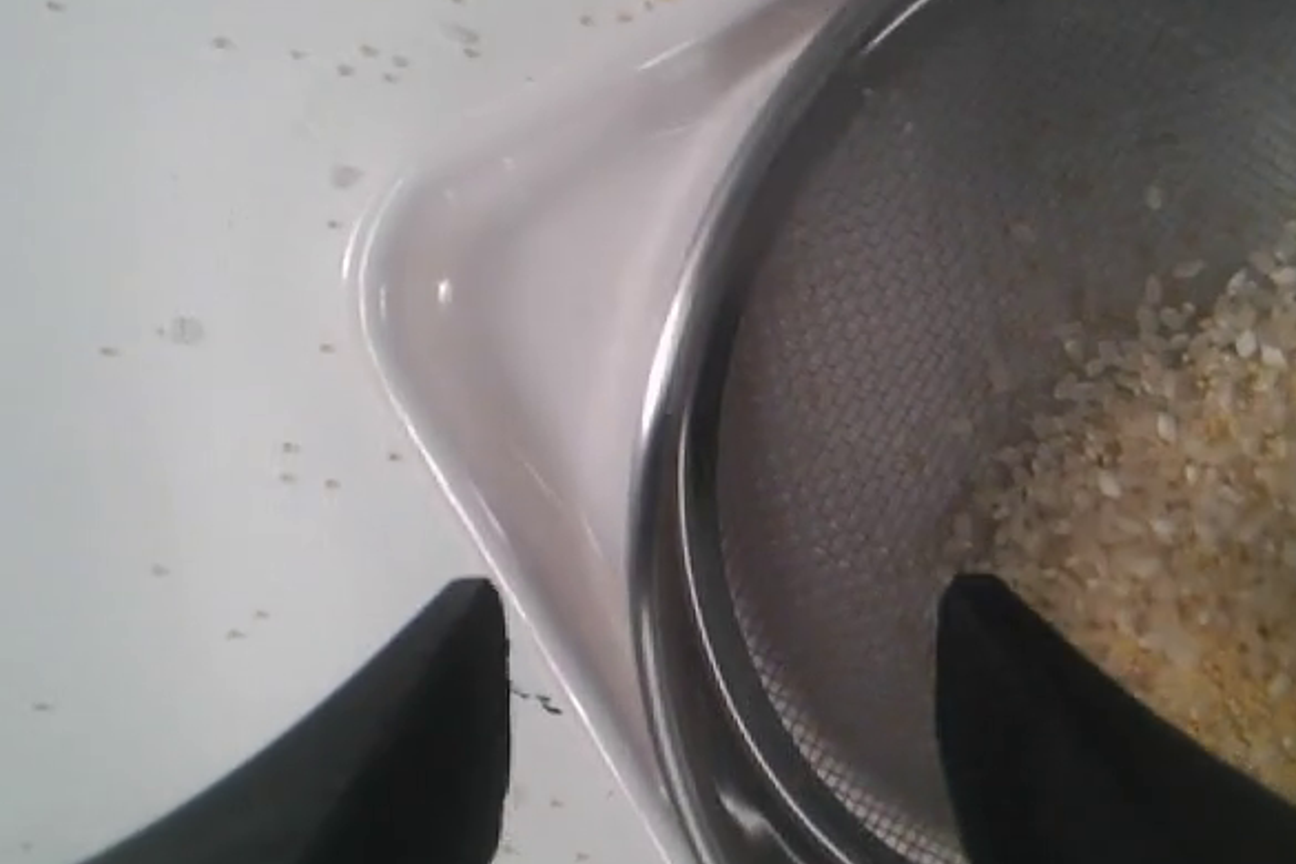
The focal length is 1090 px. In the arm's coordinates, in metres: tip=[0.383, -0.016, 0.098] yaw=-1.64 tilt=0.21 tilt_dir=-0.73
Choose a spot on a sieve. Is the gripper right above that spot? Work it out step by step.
Sieve: at (1086, 58)
Going straight down, the gripper lands at: (662, 464)
Offset right in the image ≈ 0.072 m
Offset up in the image ≈ 0.069 m
Image right, in the arm's axes = (cos(yaw), sin(yaw)) = (cos(-1.64), sin(-1.64)) = (-0.069, -0.998)
Image up, in the arm's axes = (-sin(yaw), cos(yaw)) = (0.998, -0.069)
Move = offset right × image right + offset up × image up = 0.072 × (-0.069, -0.998) + 0.069 × (0.998, -0.069) = (0.064, -0.077) m
New position = tip + move = (0.383, -0.016) + (0.064, -0.077) = (0.447, -0.093) m
Distance to move = √(0.064² + (-0.077)²) = 0.100 m
Lined up (within 0.02 m)? 0.100 ≥ 0.02, so no
